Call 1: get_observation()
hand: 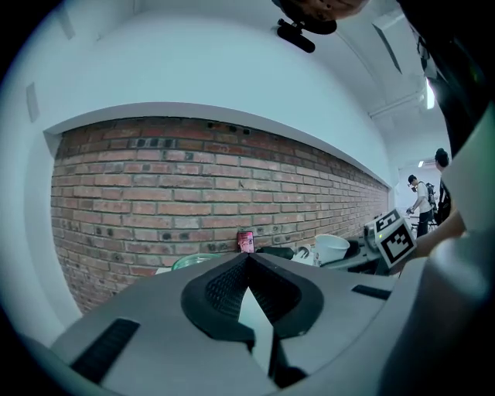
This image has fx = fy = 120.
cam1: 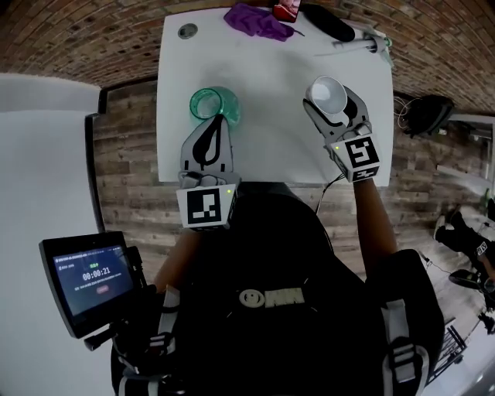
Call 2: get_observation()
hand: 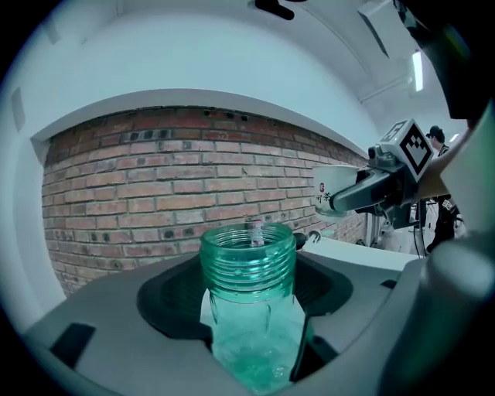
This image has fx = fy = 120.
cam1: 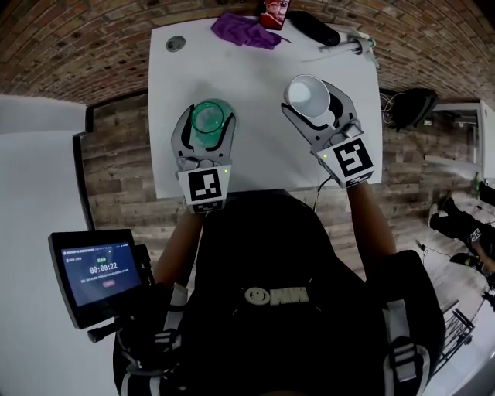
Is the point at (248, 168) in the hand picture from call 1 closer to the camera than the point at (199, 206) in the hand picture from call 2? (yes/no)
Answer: No
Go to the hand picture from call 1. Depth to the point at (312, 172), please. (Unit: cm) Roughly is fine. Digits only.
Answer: 75
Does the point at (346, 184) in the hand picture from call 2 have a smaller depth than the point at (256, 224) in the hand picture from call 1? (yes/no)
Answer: Yes
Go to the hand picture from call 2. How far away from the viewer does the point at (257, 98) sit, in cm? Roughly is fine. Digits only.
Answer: 41
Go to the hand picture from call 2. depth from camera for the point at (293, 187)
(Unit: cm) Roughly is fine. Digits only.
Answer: 64
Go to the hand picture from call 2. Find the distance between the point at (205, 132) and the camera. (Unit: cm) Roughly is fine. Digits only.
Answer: 47
